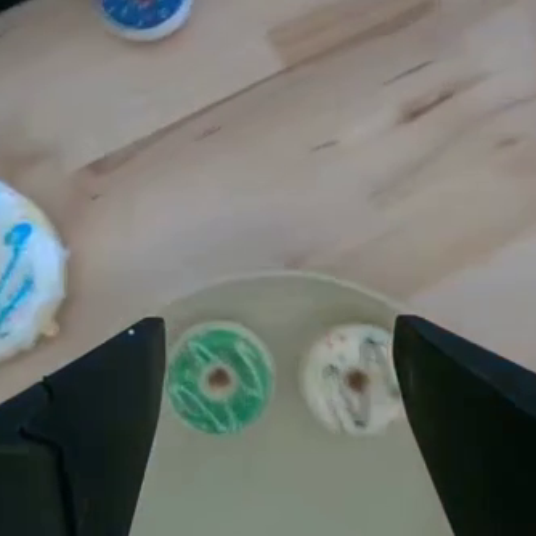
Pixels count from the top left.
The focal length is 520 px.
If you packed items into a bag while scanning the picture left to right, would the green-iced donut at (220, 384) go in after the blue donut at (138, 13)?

Yes.

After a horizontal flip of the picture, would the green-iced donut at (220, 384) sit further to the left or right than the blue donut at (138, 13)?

Left.

